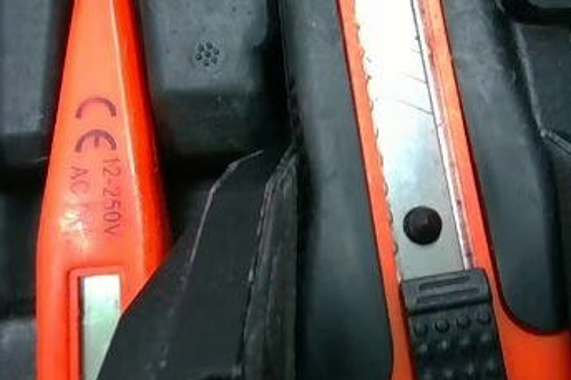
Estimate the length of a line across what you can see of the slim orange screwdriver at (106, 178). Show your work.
Actual size ≈ 1.5 cm
Endpoints: (48, 175), (159, 181)
Apparent size = √((159 − 48)² + (181 − 175)²) = 111 px
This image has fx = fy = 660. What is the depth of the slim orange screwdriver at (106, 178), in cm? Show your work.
Distance from the camera = focal length × actual size / apparent size = 660 × 1.5 / 111 = 8.9 cm
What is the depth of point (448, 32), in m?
0.101
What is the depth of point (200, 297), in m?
0.062
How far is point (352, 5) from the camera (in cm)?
10.1
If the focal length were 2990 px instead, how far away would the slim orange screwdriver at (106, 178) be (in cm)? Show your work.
Distance from the camera = focal length × actual size / apparent size = 2990 × 1.5 / 111 = 40.4 cm
